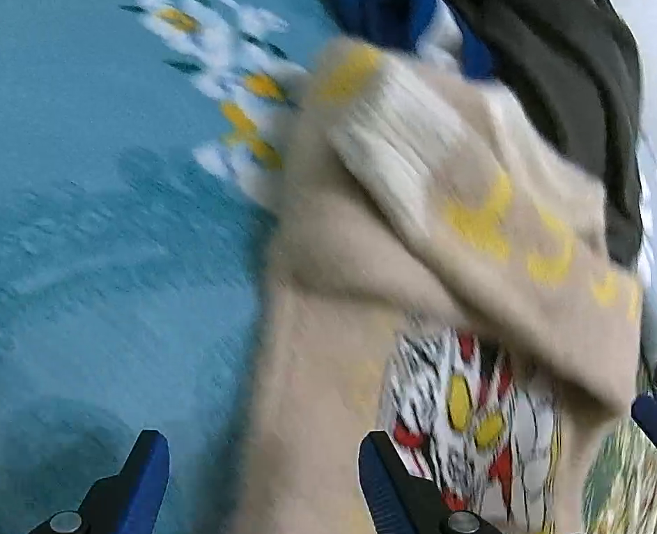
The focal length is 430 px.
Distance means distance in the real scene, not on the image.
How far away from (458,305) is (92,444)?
173 millimetres

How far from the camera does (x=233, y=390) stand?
151mm

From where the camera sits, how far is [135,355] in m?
0.136

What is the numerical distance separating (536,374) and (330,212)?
17.3 cm

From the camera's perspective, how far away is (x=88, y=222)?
0.140 metres

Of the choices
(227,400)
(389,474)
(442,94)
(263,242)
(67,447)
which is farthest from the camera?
(442,94)

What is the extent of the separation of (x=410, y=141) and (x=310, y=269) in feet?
0.256

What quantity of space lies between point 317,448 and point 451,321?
94 millimetres

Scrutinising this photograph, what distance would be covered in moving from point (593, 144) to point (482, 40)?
0.366ft

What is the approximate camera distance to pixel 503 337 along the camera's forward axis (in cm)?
22.6

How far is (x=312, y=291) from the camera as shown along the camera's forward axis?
0.178m

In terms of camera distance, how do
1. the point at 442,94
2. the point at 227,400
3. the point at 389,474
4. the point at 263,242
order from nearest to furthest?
the point at 389,474
the point at 227,400
the point at 263,242
the point at 442,94

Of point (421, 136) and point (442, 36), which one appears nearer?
point (421, 136)

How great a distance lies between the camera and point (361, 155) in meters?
0.182

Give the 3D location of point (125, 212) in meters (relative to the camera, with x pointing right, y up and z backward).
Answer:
(-0.076, 0.022, -0.150)

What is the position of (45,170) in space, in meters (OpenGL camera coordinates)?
(-0.105, 0.041, -0.136)

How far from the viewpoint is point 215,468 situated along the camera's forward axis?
0.139 metres

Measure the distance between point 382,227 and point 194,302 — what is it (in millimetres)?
86

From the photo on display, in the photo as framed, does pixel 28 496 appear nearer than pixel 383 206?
Yes

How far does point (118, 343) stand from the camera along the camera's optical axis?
134 millimetres

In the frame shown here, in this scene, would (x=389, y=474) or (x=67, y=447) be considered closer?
(x=389, y=474)

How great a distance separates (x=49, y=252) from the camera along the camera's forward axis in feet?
0.424

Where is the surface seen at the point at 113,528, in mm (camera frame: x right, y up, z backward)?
(-40, -49, -63)
